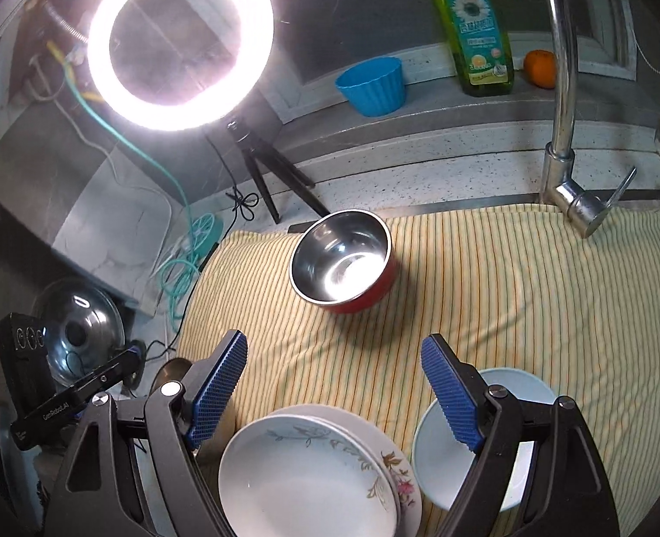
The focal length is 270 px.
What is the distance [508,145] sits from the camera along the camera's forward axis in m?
0.308

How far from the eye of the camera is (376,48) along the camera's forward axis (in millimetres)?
343

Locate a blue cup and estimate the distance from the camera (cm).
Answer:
[371,86], 30.5 cm

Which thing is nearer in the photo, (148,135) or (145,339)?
(148,135)

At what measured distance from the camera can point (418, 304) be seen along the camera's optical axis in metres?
0.252

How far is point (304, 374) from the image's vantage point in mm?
273

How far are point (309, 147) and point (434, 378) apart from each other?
42.0cm

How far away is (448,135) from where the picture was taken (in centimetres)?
33.3

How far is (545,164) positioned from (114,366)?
43.9 cm

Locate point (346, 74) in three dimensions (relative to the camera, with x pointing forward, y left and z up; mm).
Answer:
(359, -27, 320)

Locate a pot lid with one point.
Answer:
[82, 328]

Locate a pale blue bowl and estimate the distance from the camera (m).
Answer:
(443, 441), 0.151 m

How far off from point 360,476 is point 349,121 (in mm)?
465

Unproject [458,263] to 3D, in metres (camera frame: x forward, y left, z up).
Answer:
(0.253, -0.131, 0.005)

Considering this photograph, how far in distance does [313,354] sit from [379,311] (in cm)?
8.4

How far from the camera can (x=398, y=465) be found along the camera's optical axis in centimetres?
16.7

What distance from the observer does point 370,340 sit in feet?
0.843

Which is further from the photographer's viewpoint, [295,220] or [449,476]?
[295,220]

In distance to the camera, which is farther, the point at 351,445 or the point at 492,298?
the point at 492,298

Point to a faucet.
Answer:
(565, 118)

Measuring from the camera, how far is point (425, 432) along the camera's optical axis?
15.1cm
